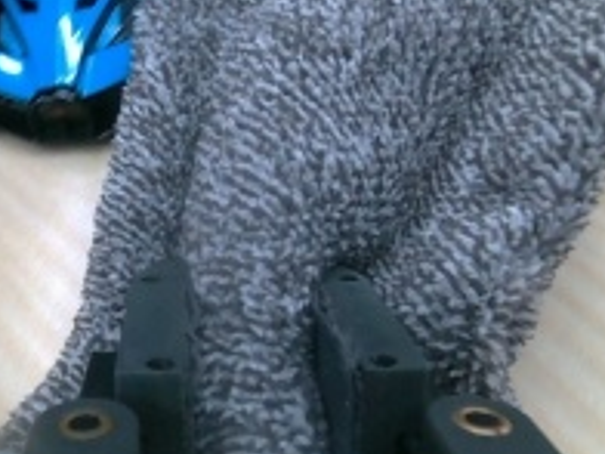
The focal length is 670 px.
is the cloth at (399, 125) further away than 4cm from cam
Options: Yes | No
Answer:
Yes
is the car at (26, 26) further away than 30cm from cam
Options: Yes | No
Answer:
No
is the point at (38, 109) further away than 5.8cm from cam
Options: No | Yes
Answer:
Yes
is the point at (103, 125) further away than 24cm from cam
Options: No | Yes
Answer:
No
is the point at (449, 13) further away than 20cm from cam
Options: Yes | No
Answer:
No
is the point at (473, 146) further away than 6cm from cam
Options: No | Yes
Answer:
Yes
